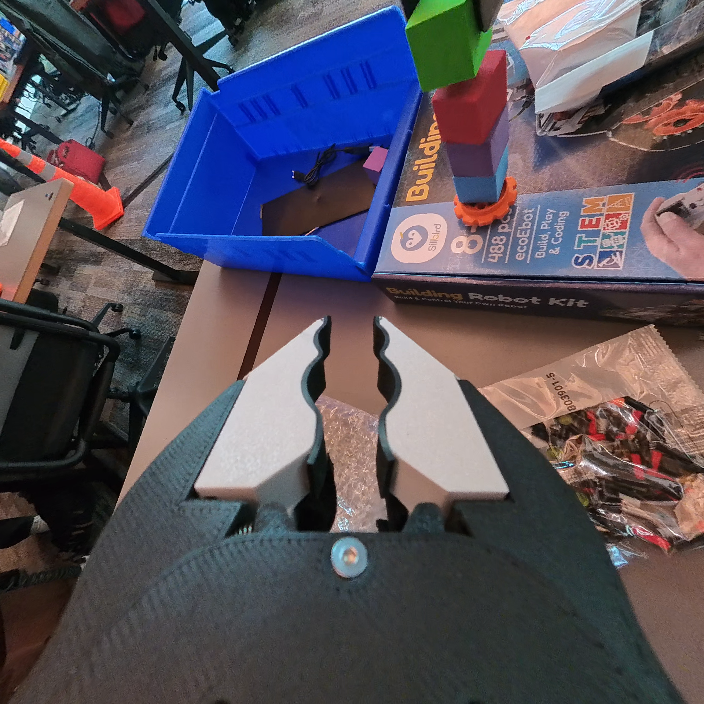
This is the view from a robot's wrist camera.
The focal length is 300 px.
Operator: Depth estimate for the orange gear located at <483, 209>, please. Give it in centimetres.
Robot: 20.0 cm
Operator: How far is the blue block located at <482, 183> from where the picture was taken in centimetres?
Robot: 18.2 cm
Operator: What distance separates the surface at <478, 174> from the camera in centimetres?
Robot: 17.6 cm
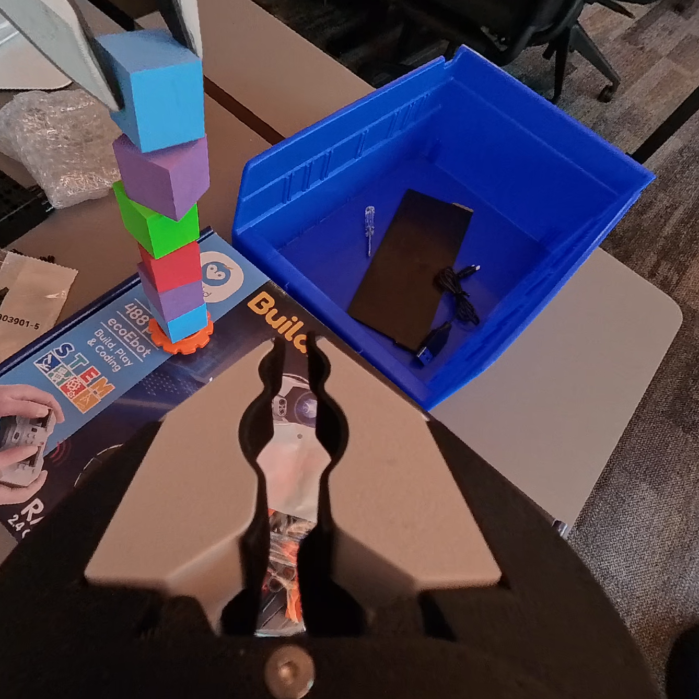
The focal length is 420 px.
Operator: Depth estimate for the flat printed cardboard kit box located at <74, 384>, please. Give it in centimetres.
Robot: 23.4 cm
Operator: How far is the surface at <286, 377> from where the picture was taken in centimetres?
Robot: 27.4 cm
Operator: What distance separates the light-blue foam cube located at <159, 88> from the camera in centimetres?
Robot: 13.3 cm
